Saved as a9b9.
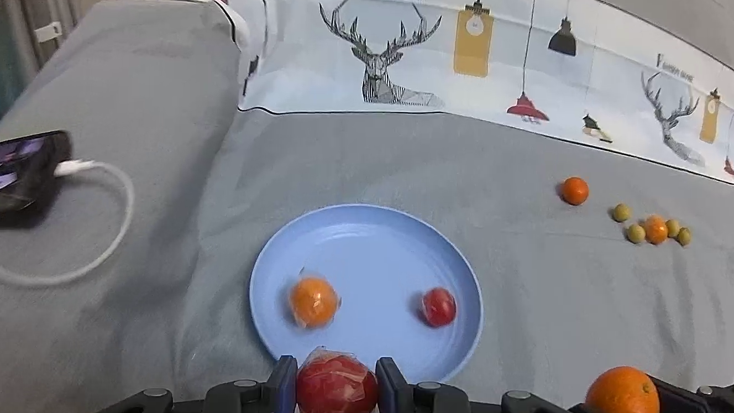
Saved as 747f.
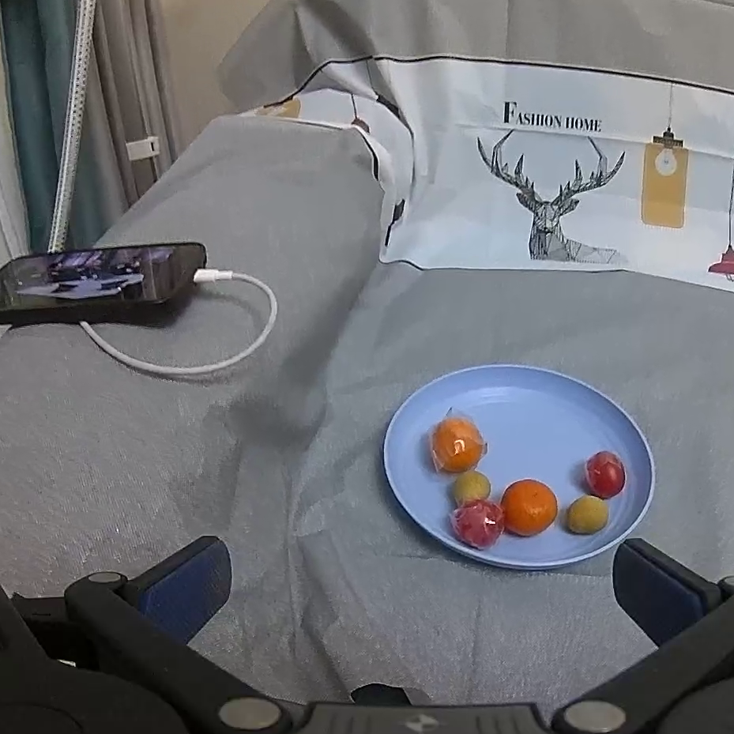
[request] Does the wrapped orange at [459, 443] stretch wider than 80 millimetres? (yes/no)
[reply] no
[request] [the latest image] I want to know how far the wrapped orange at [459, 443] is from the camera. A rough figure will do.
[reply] 413 millimetres from the camera.
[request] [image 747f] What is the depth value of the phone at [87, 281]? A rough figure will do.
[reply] That's 310 millimetres.
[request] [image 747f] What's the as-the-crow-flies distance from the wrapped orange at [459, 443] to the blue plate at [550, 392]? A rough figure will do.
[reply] roughly 113 millimetres
